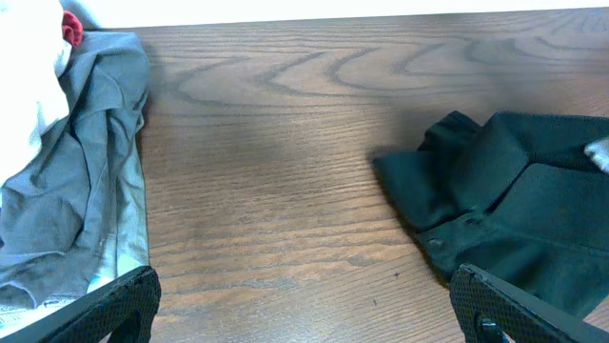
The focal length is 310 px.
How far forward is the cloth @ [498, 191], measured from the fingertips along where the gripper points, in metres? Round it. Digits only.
0.20
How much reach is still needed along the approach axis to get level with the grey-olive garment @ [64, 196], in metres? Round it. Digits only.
0.12
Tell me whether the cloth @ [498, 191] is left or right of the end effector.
right
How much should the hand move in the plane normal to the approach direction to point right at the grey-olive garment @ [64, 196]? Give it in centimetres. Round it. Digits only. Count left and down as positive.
[+18, +4]
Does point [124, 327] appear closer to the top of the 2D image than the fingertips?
no
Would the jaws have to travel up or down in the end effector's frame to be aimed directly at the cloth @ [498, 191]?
down
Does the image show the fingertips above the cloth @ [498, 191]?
no
